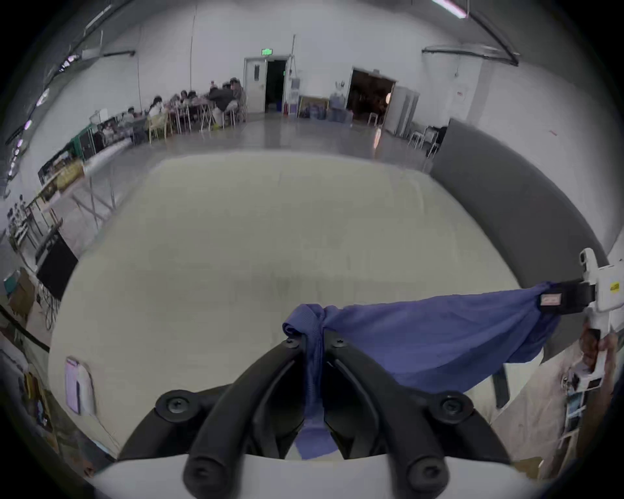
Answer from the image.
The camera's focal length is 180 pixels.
Taking the spot at pixel (225, 314) as the reference, the spot at pixel (215, 175) is farther away by 0.424 m.
The direct distance between the spot at pixel (354, 194) and the spot at pixel (215, 175) works out to 0.681 m.
The image puts the spot at pixel (354, 194) at a depth of 0.791 m.
Of the spot at pixel (178, 257) and the spot at pixel (448, 173), the camera is farther from the spot at pixel (448, 173).
The distance separating the spot at pixel (178, 257) and the spot at pixel (318, 171) is roughly 0.773 m.
